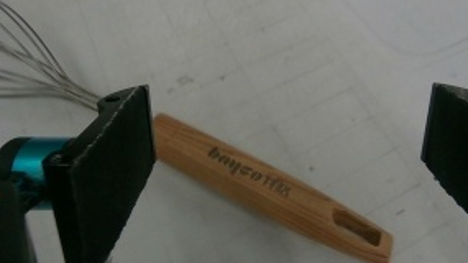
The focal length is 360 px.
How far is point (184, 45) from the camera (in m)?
0.209
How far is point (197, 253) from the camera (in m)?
0.155
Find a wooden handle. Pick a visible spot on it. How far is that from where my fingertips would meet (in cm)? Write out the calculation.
Where the fingertips would meet: at (278, 110), depth: about 11.2 cm
Wooden handle: at (255, 184), depth: about 15.0 cm
Ahead = object depth - fingertip depth = 15.0 - 11.2 = 3.8 cm
Right of the fingertips: about -0.7 cm
Down from the fingertips: about 3.3 cm
Straight-line distance = sqrt(ahead^2 + right^2 + down^2) = sqrt(3.8^2 + (-0.7)^2 + 3.3^2) = 5.1 cm
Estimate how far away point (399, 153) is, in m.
0.174
